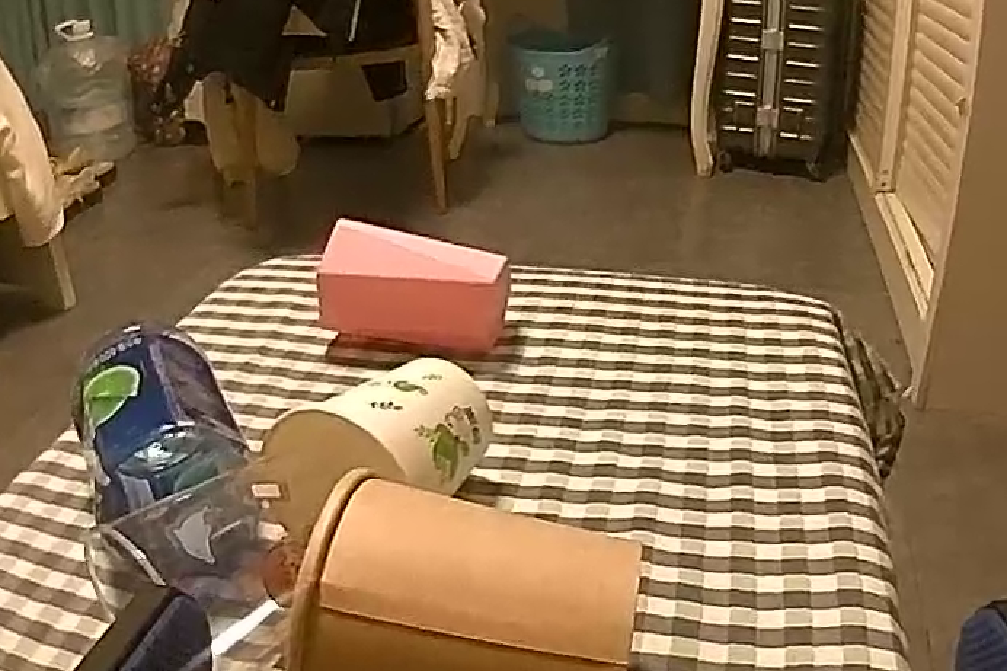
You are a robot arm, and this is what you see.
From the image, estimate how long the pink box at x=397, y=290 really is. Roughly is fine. 10 cm
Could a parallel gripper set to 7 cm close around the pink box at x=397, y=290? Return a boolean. true
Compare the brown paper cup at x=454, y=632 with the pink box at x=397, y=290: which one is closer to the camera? the brown paper cup
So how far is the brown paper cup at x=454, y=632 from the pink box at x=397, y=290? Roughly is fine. 27 cm
